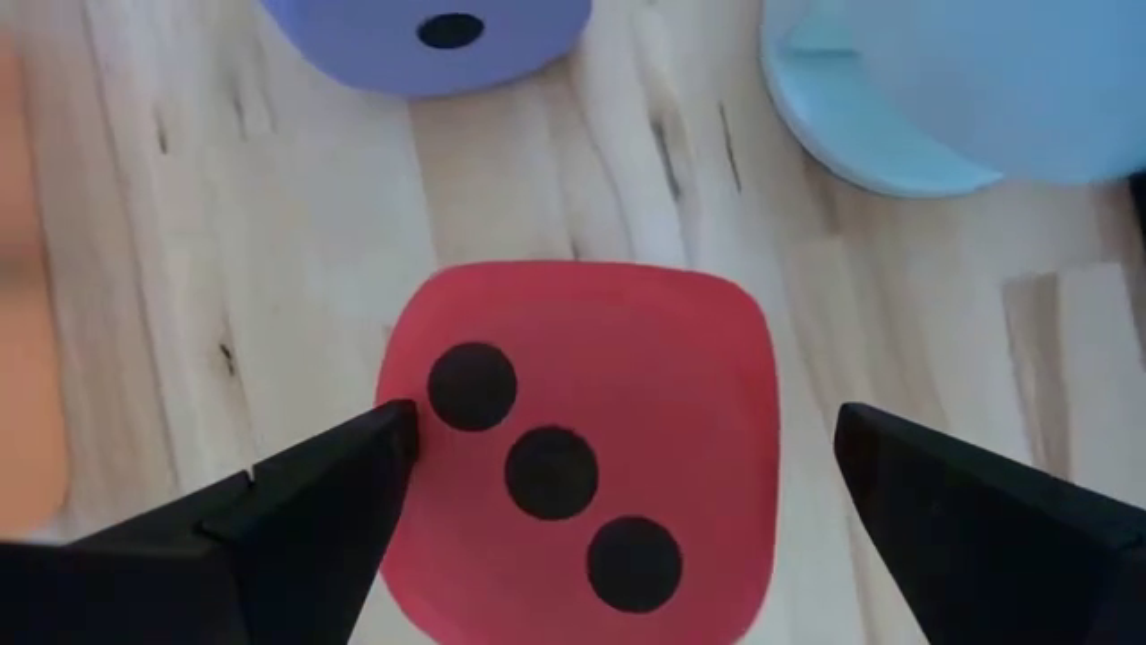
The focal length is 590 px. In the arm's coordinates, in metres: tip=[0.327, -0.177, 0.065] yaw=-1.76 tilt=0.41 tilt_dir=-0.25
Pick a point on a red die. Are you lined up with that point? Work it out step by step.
Red die: pixel (582, 450)
Where the gripper would land: (630, 425)
Gap right in the picture ~ -0.008 m
Gap up in the picture ~ -0.005 m
Picture right, in the arm's axes = (cos(yaw), sin(yaw)) = (cos(-1.76), sin(-1.76)) = (-0.188, -0.982)
Picture up, in the arm's axes = (-sin(yaw), cos(yaw)) = (0.982, -0.188)
Move = gap right * picture right + gap up * picture up = -0.008 * (-0.188, -0.982) + (-0.005) * (0.982, -0.188) = (-0.003, 0.009) m
Target = tip + move = (0.327, -0.177) + (-0.003, 0.009) = (0.324, -0.168) m
Distance to move = sqrt((-0.003)**2 + 0.009**2) = 0.009 m
Lined up (within 0.02 m)? 0.009 < 0.02, so yes
